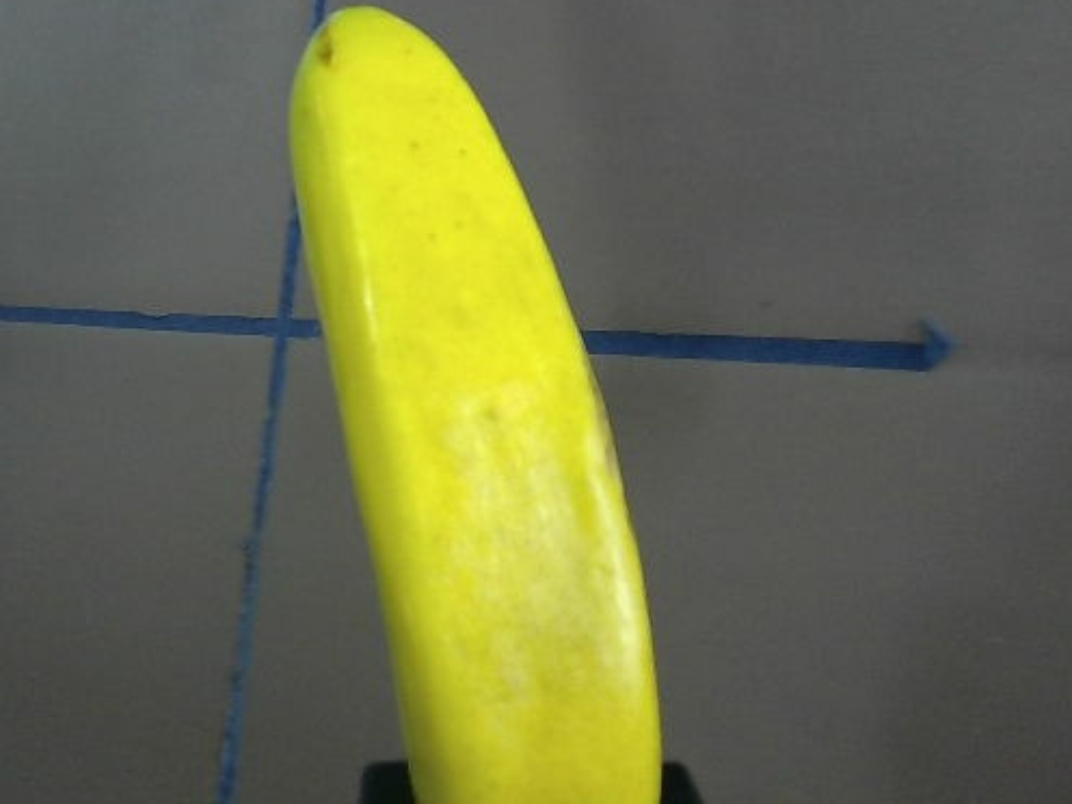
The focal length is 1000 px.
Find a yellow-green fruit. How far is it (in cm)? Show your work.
Position in the image: (472, 413)
Edge pixels: (345, 437), (595, 387)
Size in the image = √((595 − 345)² + (437 − 387)²) = 255 px
Actual size ≈ 3.4 cm
Depth = focal length × actual size ÷ size in the image = 1000 × 3.4 ÷ 255 = 13.3 cm
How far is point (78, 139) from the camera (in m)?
0.640
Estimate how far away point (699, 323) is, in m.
0.402
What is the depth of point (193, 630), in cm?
51.3
